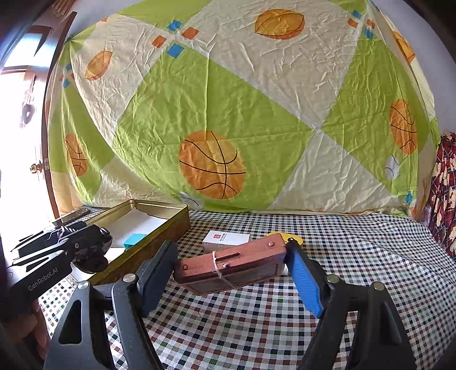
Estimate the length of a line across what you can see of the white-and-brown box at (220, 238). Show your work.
Physical span ≈ 7.1 cm
Edge pixels: (202, 243), (241, 233)
Apparent span = √((241 - 202)² + (243 - 233)²) = 40 px
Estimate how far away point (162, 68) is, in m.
0.330
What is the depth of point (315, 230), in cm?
33.9
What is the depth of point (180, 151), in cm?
39.0
